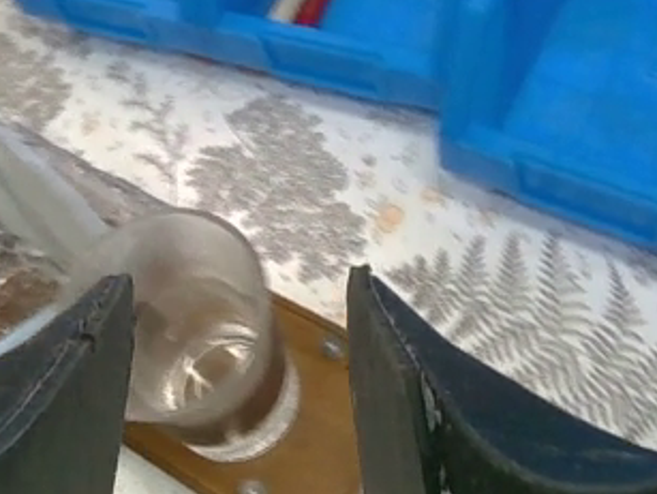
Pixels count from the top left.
Estimate how far from the lens the spot at (x=645, y=371) is. Answer in centimeters. Return JSON.
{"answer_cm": 40.9}
Is the spot at (x=227, y=298) nearer the camera than the spot at (x=478, y=462) is? Return JSON.
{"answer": false}
Measure the straight-line distance from the spot at (x=274, y=101) to the spot at (x=501, y=227). Answer in centimeters. Return JSON.
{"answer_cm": 15.7}
